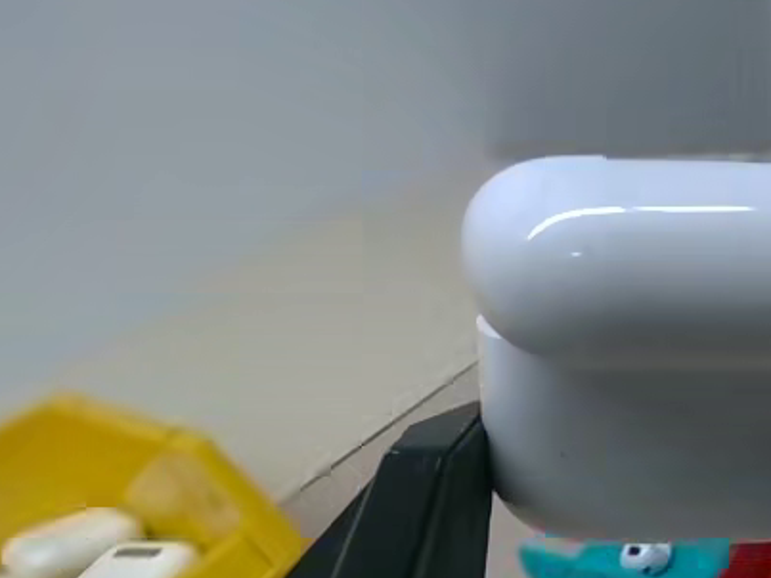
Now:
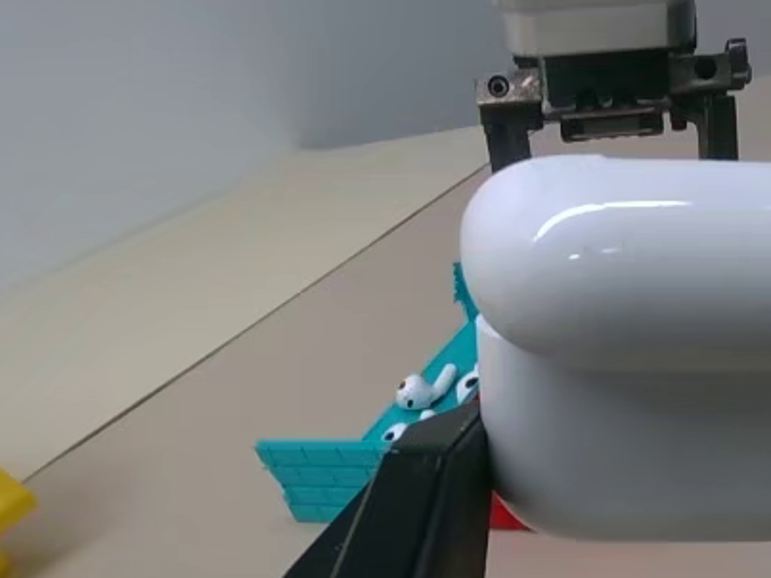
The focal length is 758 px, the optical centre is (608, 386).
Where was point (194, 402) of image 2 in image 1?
hidden
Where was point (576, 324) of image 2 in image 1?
moved
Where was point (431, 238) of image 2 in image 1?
hidden
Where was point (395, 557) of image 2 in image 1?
on the gripper
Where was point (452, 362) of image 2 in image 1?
hidden
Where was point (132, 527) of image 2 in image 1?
out of view
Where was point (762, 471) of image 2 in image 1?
moved
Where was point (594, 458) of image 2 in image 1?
moved
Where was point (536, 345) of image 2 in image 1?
on the gripper
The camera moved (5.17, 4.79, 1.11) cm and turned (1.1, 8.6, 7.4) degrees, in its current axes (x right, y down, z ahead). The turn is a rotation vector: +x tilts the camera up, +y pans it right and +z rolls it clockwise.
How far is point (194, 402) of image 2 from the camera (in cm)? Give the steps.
In image 1: hidden, so can't triangulate
Depth by eye ~ 36.2 cm
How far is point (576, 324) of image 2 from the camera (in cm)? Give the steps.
In image 1: it moved, so can't triangulate
Depth by eye ~ 7.0 cm
